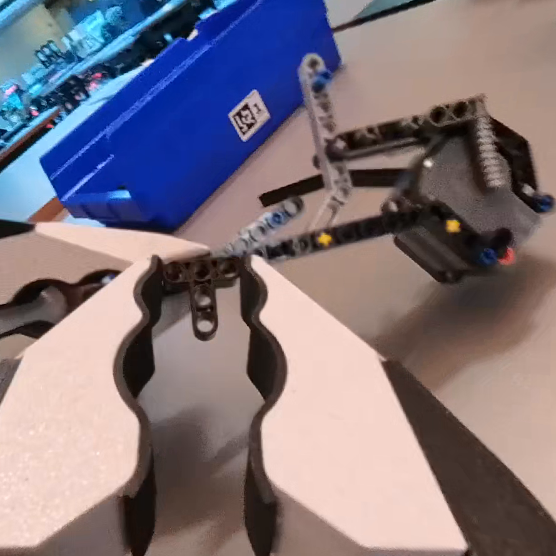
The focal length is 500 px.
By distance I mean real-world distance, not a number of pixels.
distance from pixel [506, 530] to pixel [337, 160] ... 140 millimeters.
distance from pixel [394, 75] to pixel [401, 490] ... 440 millimeters.
pixel [394, 75] vs pixel [401, 490] nearer ... Pixel [401, 490].
depth excess of pixel [194, 462] over pixel [506, 530] ... 155 millimeters.
depth of pixel [337, 160] ... 188 millimeters.
